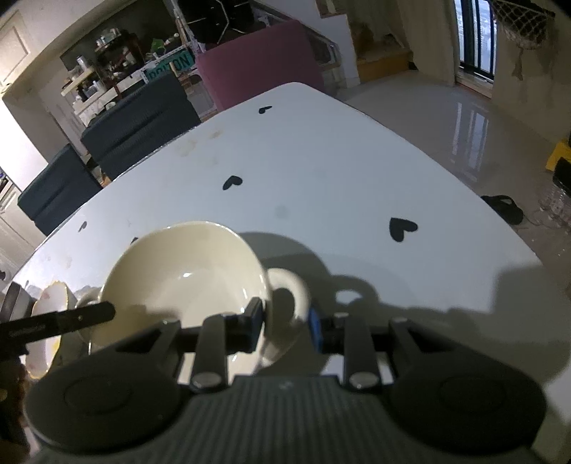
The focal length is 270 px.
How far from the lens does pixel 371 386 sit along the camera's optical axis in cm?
5.3

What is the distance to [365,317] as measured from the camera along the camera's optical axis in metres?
0.175

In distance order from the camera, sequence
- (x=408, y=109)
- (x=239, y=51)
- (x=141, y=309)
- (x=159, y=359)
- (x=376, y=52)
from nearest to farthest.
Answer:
(x=159, y=359) < (x=141, y=309) < (x=239, y=51) < (x=408, y=109) < (x=376, y=52)

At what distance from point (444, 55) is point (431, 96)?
0.487 m

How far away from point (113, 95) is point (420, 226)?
199.3 cm

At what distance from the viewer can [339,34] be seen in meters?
1.523

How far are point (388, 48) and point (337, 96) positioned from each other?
0.888 metres

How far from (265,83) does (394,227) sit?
159.9cm

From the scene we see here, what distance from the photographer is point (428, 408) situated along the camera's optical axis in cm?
4.2

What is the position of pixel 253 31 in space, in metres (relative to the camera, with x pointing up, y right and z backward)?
(1.360, -0.212, -1.300)

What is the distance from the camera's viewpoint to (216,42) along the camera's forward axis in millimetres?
1289

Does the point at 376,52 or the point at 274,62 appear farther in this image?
the point at 376,52

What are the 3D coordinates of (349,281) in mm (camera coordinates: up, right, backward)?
(-29, 48, -195)

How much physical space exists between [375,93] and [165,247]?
83.94 inches

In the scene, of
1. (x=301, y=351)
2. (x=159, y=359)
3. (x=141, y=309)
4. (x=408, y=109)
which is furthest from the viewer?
(x=408, y=109)

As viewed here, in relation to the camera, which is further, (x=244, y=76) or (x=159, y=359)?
(x=244, y=76)

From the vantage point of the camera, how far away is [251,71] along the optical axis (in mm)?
1363

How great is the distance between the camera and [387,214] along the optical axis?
0.218 meters

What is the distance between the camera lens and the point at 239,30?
1.271m

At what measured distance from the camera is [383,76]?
192.0 centimetres

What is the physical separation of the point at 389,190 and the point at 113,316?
0.871ft

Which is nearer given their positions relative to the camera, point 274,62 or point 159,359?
point 159,359

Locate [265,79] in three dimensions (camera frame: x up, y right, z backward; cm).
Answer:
(102.2, -12.7, -142.9)
